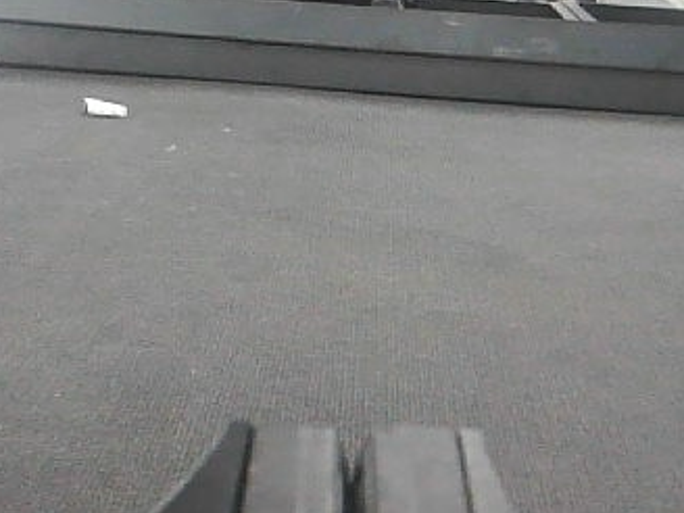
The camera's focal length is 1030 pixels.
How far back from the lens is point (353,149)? 77.7 cm
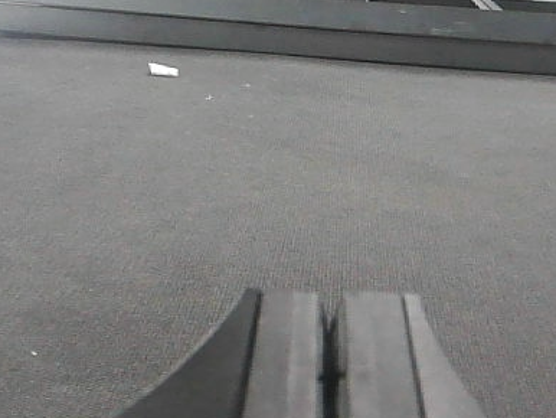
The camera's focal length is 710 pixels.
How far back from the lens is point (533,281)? 42.9 cm
